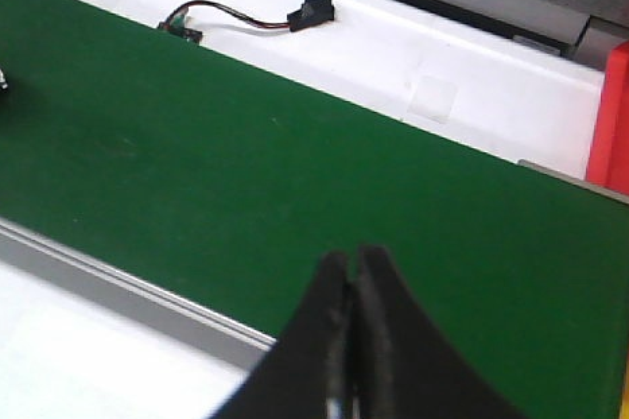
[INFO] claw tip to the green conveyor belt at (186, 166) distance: 26.6 centimetres
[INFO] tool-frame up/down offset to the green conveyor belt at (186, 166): down: 8.1 centimetres
